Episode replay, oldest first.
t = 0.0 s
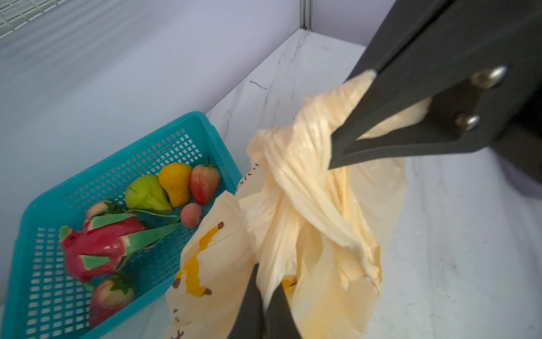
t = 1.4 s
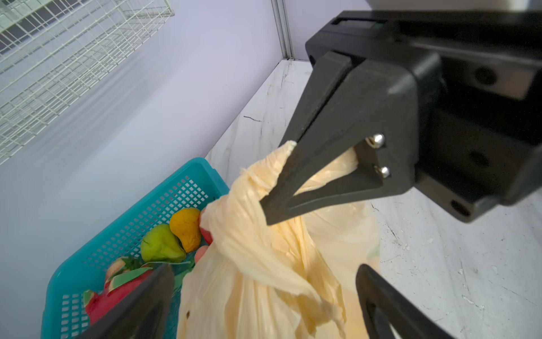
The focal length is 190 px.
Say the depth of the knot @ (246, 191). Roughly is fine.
8 cm.
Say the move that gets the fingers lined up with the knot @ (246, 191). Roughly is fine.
Roughly 1 cm left and 4 cm up.
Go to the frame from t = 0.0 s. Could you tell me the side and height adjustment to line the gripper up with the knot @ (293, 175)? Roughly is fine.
1 cm right and 5 cm up, roughly.
